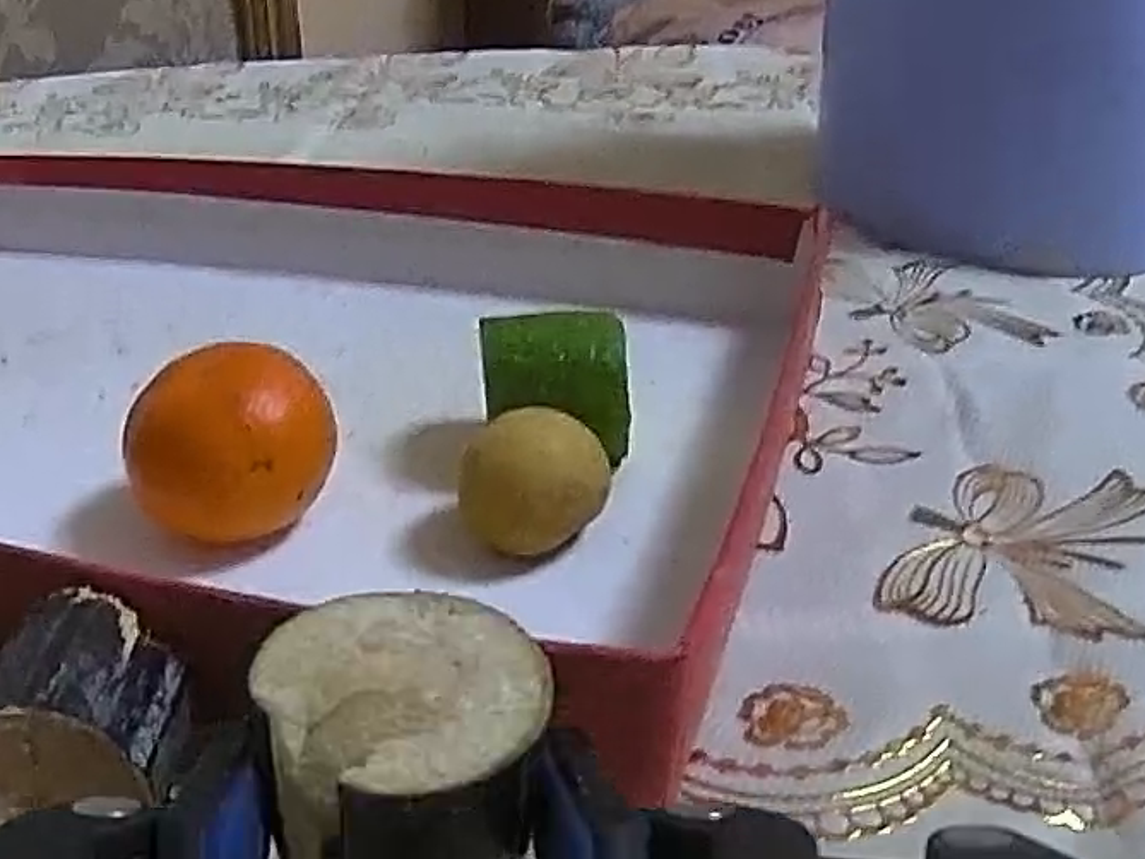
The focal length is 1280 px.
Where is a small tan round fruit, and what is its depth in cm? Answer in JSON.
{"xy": [534, 479], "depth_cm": 24.1}
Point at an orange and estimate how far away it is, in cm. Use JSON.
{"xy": [230, 442], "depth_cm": 24.3}
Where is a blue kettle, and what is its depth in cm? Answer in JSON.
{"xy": [1038, 40], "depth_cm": 34.3}
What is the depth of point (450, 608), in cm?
14.0
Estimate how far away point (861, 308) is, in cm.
34.4
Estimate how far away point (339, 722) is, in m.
0.128
